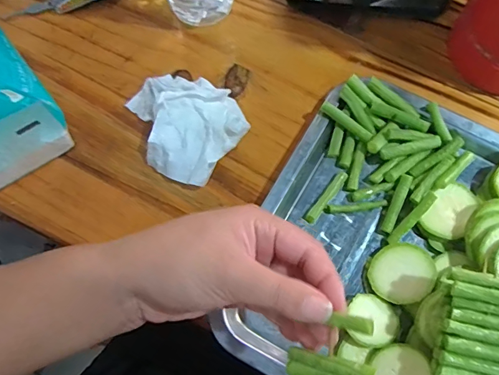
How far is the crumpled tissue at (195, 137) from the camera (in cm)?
36.6
